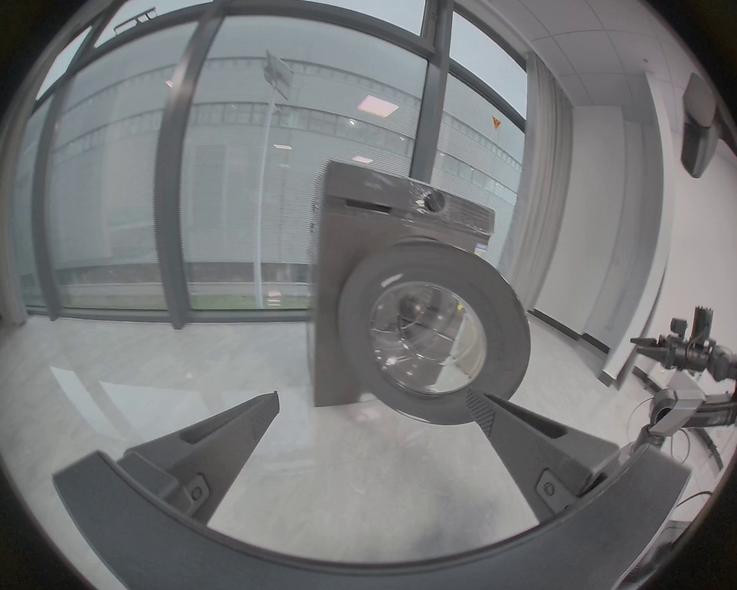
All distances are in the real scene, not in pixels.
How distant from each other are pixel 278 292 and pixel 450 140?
155.6 centimetres

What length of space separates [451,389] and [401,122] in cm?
146.2

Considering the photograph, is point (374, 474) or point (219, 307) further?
point (219, 307)

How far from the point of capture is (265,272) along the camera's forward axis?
1.137m

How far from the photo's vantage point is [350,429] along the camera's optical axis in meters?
0.651

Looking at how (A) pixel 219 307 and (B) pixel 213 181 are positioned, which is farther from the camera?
(A) pixel 219 307

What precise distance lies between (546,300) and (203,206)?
3394 mm

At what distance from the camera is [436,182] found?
1199mm

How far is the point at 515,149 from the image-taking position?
1310 mm

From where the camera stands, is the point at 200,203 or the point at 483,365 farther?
the point at 200,203

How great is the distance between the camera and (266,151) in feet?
2.845

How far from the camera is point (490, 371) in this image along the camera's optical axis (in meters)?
0.360

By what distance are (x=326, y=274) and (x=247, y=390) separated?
2.091 feet

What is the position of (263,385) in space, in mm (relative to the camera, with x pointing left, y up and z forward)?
(446, -395, 756)

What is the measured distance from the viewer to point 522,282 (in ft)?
5.691

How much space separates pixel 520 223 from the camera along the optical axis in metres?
1.402

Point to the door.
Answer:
[434, 330]

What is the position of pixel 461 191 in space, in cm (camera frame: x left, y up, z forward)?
(-70.0, 76.3, 130.2)
